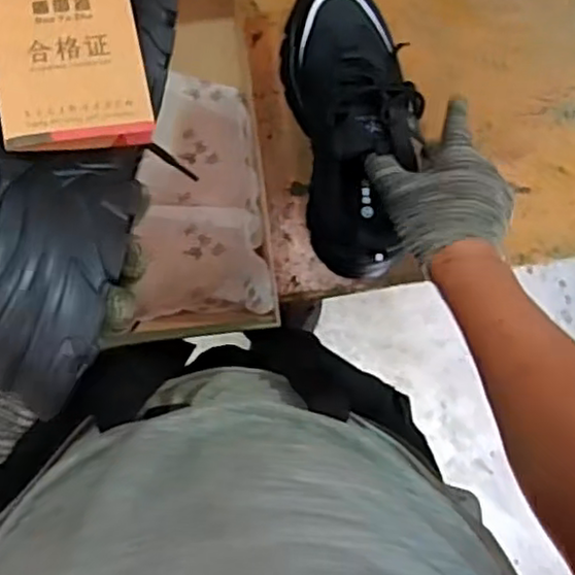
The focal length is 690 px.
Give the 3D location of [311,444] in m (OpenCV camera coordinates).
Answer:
(0.013, 0.084, 0.391)

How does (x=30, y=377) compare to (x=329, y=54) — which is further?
(x=329, y=54)

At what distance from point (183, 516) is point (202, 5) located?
0.431m

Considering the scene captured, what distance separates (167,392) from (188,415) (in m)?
0.078

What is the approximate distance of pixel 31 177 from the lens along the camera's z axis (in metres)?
0.322

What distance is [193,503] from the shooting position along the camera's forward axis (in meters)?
0.340

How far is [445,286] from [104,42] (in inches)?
12.43

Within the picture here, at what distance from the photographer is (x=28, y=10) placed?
31.9 cm

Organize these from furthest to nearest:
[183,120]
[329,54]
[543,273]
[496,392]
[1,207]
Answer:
1. [543,273]
2. [183,120]
3. [329,54]
4. [496,392]
5. [1,207]

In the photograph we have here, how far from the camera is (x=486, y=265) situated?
0.504 m

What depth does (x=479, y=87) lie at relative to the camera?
2.264ft

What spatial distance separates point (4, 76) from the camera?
312 mm

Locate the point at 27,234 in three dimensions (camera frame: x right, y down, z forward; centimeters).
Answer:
(-11.5, -2.4, 30.7)

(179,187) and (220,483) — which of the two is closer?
(220,483)

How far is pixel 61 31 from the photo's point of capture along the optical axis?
321 mm

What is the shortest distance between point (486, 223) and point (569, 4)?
12.34 inches

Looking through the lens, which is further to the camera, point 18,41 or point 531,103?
point 531,103

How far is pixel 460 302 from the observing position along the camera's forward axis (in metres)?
0.522

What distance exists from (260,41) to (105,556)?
1.678ft

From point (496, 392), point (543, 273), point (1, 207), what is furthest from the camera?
point (543, 273)

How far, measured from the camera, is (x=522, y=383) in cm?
46.0

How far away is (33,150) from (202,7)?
32.8 cm

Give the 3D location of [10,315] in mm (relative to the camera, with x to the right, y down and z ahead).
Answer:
(-118, 11, 300)
